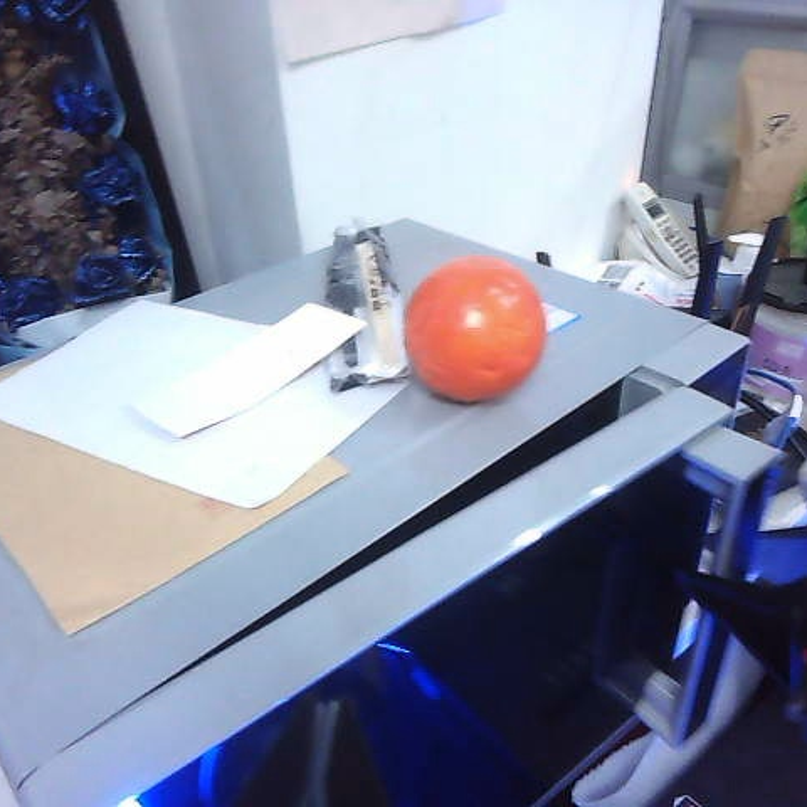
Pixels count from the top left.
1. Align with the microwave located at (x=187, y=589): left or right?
Left.
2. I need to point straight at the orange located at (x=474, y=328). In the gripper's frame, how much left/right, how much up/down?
Right 43 millimeters, down 70 millimeters.
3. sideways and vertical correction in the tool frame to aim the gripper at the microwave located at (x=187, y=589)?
Left 81 millimeters, down 141 millimeters.
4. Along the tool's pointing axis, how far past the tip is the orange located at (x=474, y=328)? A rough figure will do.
284 millimeters.
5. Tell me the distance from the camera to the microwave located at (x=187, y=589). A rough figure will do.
317 millimeters.
